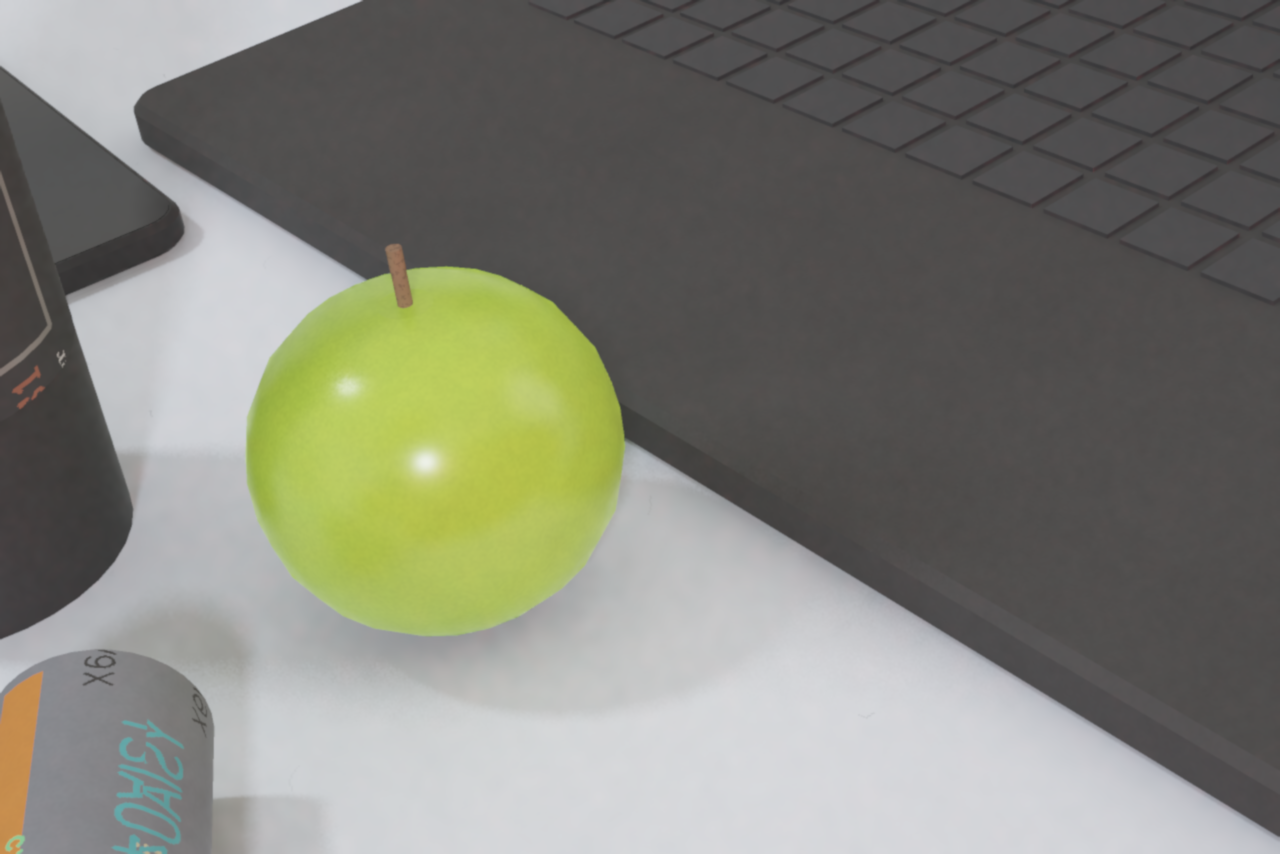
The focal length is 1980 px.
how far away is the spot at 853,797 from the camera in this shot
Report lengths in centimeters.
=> approx. 29.2 centimeters
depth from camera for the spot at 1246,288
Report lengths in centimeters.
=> approx. 36.6 centimeters
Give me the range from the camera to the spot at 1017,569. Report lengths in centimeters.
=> approx. 31.1 centimeters
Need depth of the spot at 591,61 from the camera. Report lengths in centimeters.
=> approx. 47.9 centimeters
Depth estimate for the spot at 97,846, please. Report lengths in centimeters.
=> approx. 25.6 centimeters
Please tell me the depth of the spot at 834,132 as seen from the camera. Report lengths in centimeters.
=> approx. 43.6 centimeters
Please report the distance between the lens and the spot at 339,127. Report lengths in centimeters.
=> approx. 46.5 centimeters
